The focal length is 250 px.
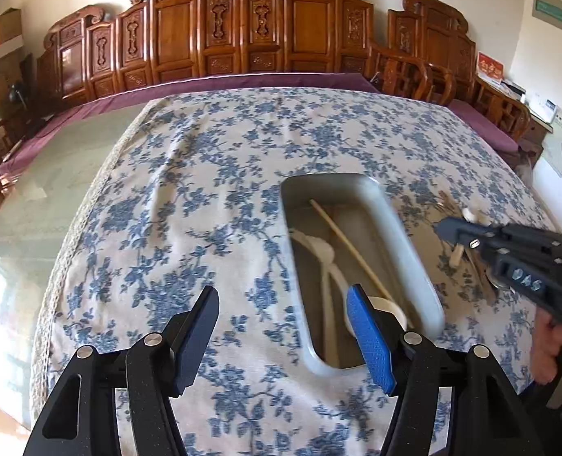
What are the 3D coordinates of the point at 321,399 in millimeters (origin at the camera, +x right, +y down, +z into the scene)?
(35, 149, 179)

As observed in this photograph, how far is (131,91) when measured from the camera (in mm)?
1019

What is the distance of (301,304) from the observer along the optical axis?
184 millimetres

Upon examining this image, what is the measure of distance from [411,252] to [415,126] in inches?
18.24

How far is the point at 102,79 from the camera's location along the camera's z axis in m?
0.97

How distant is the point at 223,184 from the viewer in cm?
35.0

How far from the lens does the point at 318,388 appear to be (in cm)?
18.6

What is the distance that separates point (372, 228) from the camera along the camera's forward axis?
30.6cm

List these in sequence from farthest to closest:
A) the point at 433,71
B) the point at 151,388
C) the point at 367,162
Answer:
the point at 433,71
the point at 367,162
the point at 151,388

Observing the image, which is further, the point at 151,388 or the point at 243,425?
the point at 243,425

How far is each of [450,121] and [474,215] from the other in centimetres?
45.6

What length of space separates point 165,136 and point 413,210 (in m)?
0.47

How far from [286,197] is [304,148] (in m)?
0.16

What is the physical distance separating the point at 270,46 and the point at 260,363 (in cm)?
133.0

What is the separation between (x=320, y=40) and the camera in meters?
1.02

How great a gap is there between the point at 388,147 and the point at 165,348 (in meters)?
0.49

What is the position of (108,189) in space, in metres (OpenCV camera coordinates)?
(-0.287, -0.064, 0.343)

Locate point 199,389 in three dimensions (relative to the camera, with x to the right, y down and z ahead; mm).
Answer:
(-72, 143, 180)

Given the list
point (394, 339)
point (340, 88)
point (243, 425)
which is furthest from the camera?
point (340, 88)

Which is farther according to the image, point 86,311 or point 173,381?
point 86,311

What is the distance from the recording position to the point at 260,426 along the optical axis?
0.16m

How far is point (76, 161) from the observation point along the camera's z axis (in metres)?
0.41

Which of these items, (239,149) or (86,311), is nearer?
(86,311)
